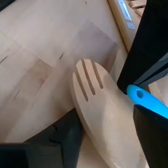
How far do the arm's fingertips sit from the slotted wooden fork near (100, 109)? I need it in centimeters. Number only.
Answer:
1.2
